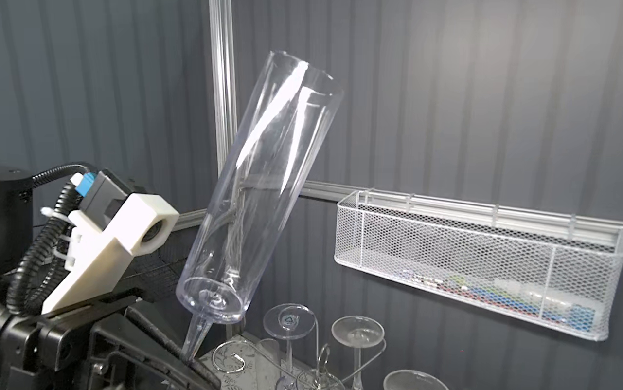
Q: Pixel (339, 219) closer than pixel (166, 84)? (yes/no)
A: yes
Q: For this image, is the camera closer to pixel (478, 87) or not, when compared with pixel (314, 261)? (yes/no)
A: yes
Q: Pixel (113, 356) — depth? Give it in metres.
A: 0.177 m
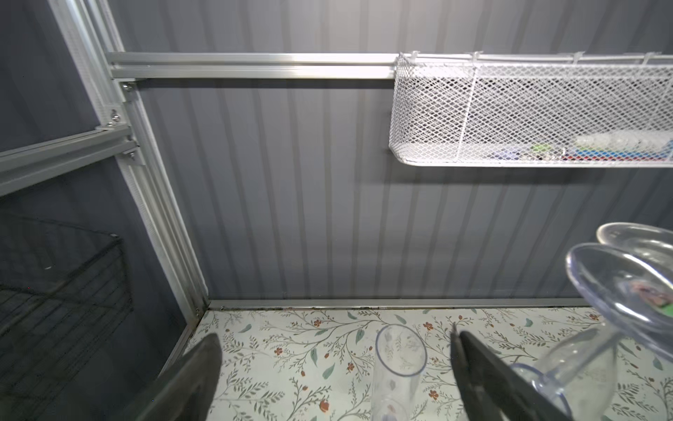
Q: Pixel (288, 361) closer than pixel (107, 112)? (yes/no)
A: no
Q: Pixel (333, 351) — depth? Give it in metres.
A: 0.462 m
